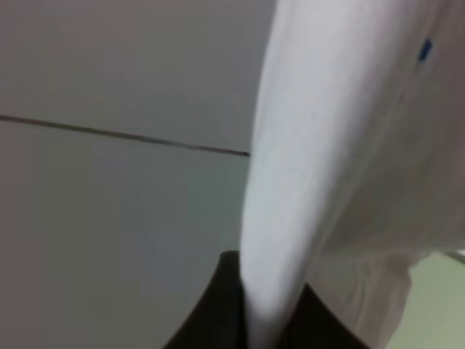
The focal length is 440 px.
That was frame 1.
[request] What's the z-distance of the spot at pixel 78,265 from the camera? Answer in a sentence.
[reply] The camera is 507mm from the spot at pixel 78,265.
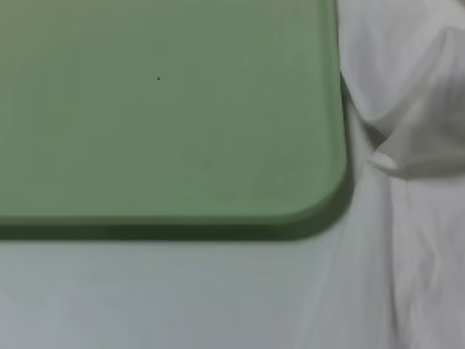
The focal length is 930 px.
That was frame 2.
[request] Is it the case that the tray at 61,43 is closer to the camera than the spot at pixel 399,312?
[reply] no
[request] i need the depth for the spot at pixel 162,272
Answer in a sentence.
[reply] It's roughly 395mm from the lens.
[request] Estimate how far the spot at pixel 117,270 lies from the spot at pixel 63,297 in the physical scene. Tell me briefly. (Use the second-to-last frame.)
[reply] Straight line: 62mm.
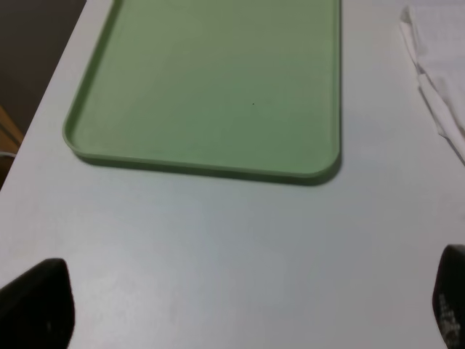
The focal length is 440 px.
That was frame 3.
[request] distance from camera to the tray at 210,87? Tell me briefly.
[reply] Depth: 463mm.
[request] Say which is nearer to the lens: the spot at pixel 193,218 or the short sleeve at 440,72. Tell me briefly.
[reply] Closer: the spot at pixel 193,218
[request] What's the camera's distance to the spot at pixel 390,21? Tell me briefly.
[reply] About 512mm.
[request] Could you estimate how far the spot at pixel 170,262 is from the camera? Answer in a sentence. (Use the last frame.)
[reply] That's 367mm.
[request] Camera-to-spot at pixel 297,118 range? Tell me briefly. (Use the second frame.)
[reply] Looks like 440mm.
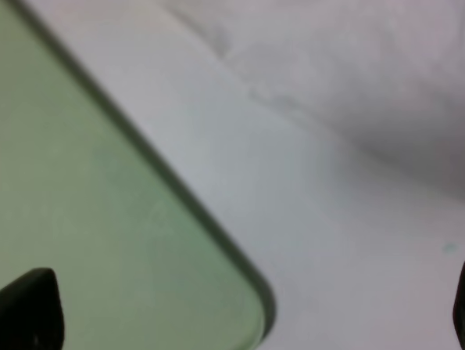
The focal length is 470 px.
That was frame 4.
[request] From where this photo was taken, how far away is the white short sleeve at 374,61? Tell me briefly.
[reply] 271mm, roughly.
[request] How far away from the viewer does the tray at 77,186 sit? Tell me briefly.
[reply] Close to 304mm.
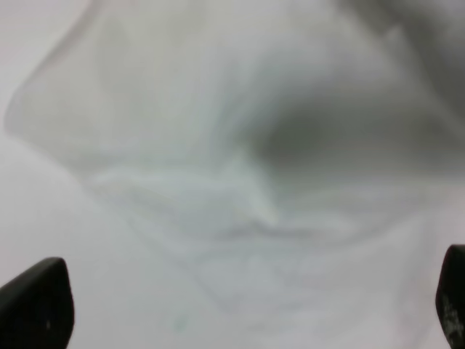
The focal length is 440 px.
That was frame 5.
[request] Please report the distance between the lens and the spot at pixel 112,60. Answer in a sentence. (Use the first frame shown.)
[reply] It's roughly 512mm from the lens.
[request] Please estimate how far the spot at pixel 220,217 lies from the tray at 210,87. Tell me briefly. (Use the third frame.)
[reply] Looks like 150mm.
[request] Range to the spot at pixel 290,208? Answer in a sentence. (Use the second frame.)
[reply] The camera is 413mm from the spot at pixel 290,208.
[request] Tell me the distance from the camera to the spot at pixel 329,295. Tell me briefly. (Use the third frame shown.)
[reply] Maybe 352mm.
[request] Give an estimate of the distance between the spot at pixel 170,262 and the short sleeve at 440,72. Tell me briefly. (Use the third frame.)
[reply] Approximately 340mm.
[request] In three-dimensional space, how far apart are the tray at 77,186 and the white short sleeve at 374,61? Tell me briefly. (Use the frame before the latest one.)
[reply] 195mm or so.
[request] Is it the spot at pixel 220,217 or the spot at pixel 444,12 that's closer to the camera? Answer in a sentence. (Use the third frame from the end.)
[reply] Pretty sure it's the spot at pixel 220,217.
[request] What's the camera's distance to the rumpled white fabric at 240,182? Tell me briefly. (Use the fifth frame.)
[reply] Roughly 274mm.
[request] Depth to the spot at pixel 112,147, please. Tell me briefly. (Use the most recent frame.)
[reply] Approximately 271mm.
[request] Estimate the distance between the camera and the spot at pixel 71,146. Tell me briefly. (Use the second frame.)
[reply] Depth: 429mm.
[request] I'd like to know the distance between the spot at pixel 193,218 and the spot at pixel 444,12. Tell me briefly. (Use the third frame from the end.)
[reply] Looks like 385mm.
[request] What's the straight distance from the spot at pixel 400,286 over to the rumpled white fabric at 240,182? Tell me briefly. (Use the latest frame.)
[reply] Estimated: 127mm.
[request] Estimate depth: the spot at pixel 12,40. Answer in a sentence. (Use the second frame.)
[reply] The depth is 464mm.
